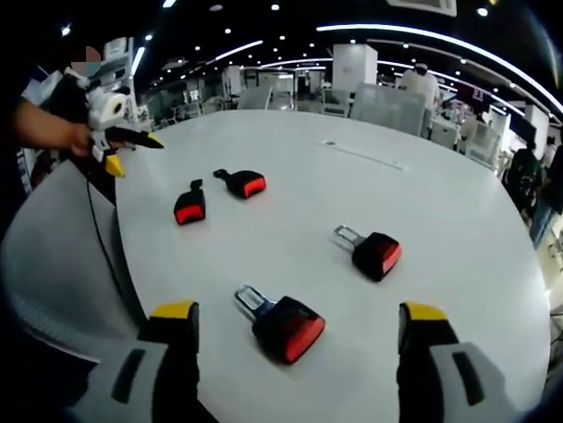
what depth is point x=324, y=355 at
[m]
0.129 m
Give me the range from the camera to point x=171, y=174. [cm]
46.3 cm
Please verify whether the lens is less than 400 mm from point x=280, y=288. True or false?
true
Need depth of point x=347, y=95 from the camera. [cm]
265.7 cm
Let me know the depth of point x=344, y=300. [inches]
6.8 in
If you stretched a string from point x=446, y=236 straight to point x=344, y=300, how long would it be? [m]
0.219 m
